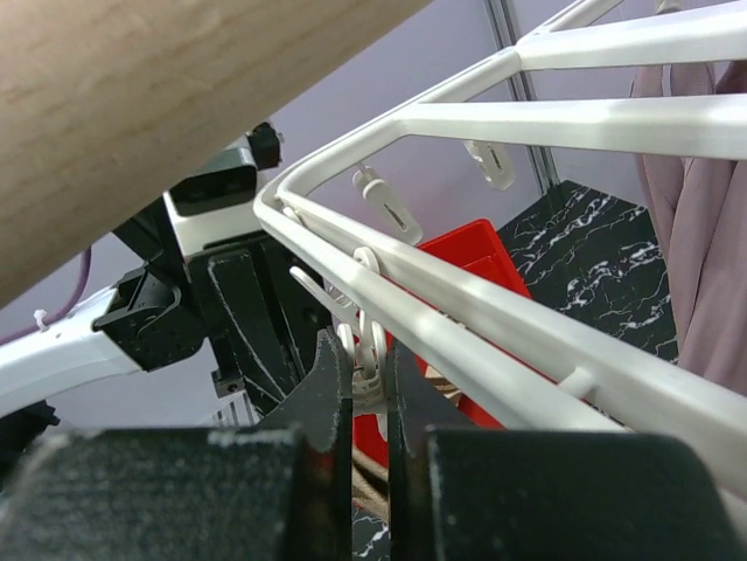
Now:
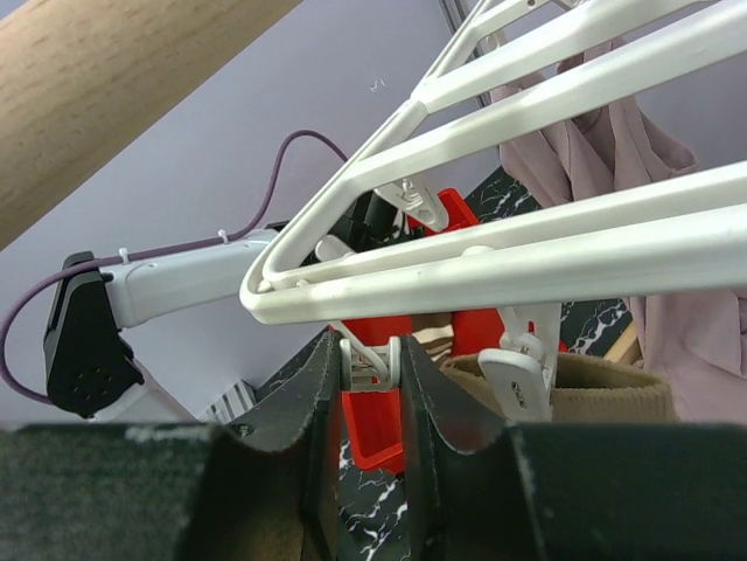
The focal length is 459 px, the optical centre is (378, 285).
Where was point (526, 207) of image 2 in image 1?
[562, 247]
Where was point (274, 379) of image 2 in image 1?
hidden
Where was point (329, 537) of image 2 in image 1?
on the gripper
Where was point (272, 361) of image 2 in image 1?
hidden
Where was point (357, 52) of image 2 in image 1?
[403, 72]
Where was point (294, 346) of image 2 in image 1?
hidden
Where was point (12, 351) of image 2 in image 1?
hidden
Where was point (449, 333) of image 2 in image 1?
hidden
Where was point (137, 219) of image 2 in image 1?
hidden
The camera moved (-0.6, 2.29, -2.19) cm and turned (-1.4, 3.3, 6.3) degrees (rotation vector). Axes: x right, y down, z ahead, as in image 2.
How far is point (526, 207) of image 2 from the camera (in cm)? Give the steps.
In image 1: (562, 247)
Lens distortion: small
Corrected for the turn = (562, 247) rotated by (1.4, -3.3, -6.3) degrees = (527, 218)
Shift in y = 218 - 207 = 11 px
Pixels from centre = 218 - 285 = -67 px
Depth = (focal length * move down - pixels from centre * move ahead) / shift = (459 * 2.29 - (-67) * (-2.19)) / 11 = (1051.11 - 146.73) / 11 = 904.38 / 11 = 82.2 cm
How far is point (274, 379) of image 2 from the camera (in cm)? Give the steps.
In image 1: hidden, so can't triangulate
Estimated depth ~ 87.5 cm
